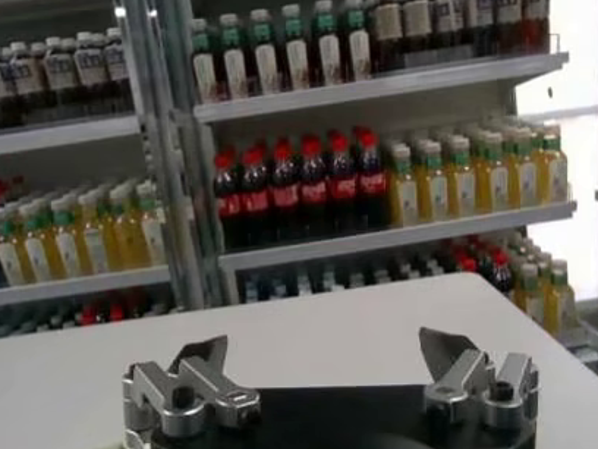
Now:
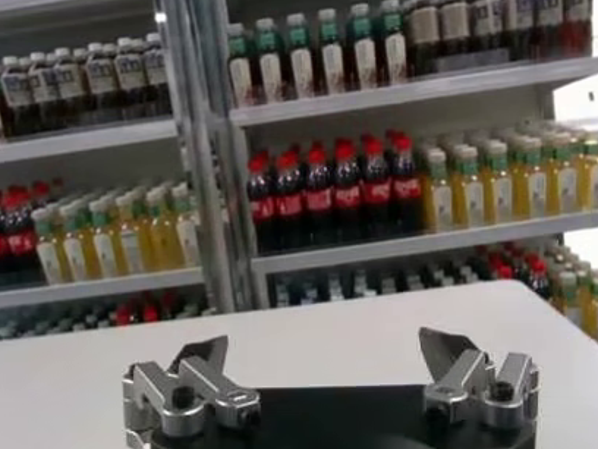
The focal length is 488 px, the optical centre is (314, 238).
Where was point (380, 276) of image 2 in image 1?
[348, 271]
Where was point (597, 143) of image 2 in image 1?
[555, 137]
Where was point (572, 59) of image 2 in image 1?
[531, 56]
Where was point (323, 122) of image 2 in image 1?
[288, 118]
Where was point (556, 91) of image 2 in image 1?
[517, 87]
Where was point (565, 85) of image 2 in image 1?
[525, 82]
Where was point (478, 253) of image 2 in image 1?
[443, 246]
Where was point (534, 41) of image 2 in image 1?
[494, 38]
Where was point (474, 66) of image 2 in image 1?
[437, 63]
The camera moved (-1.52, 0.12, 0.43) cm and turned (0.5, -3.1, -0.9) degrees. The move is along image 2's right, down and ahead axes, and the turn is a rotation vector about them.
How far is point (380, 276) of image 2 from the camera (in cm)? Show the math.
In image 1: (348, 271)
Lens distortion: small
With the camera's turn undone = (348, 271) rotated by (-0.5, 3.1, 0.9) degrees = (374, 276)
Parallax in x = 374 − 380 = -6 px, too small to triangulate
Estimated depth ≈ 136.3 cm
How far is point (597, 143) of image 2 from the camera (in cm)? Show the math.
In image 1: (555, 137)
Lens distortion: small
With the camera's turn undone = (555, 137) rotated by (-0.5, 3.1, 0.9) degrees = (590, 143)
Parallax in x = 590 − 597 = -7 px, too small to triangulate
Estimated depth ≈ 112.9 cm
